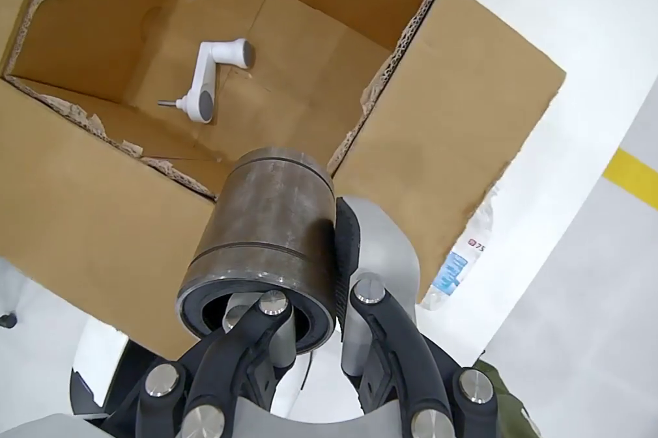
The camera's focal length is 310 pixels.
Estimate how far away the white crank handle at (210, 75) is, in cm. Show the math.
True span ≈ 10.6 cm
Edge pixels: (184, 112), (237, 39)
Span in pixels = sqrt((237 - 184)^2 + (112 - 39)^2) = 90 px
Depth = focal length * true span / span in pixels = 310 * 10.6 / 90 = 36.5 cm
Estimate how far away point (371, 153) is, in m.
0.236
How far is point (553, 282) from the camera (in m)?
0.988
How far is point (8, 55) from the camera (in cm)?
25.2
